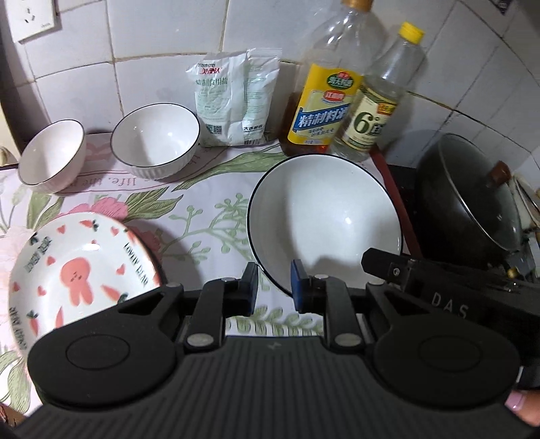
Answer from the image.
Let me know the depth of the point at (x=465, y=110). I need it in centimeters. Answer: Roughly 38.6cm from the viewpoint.
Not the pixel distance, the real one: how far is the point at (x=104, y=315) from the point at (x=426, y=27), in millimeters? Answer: 444mm or so.
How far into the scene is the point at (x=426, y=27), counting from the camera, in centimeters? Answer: Its depth is about 24.2cm.
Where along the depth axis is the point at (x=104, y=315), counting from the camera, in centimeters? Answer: Depth: 6.2cm.
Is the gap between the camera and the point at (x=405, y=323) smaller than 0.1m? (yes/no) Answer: Yes
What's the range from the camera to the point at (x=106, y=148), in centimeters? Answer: I'd estimate 31.8cm.
